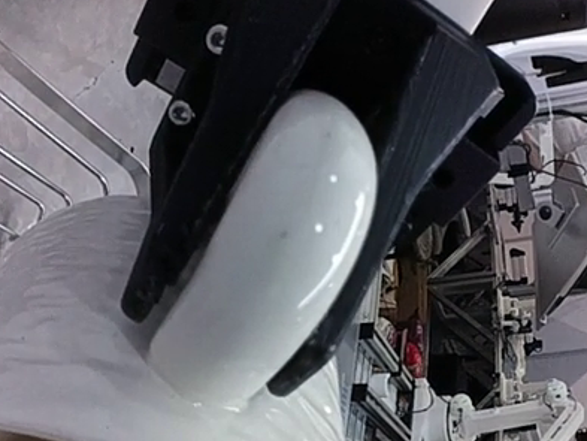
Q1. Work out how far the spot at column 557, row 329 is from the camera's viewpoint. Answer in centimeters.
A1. 341.0 cm

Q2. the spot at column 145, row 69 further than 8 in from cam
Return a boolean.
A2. False

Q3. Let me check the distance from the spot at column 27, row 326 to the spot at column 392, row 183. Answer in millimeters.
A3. 61 mm

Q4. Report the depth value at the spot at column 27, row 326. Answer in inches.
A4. 2.8 in

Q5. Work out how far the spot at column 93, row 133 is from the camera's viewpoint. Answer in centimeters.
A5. 40.8 cm

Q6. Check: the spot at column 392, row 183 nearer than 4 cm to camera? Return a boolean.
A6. False

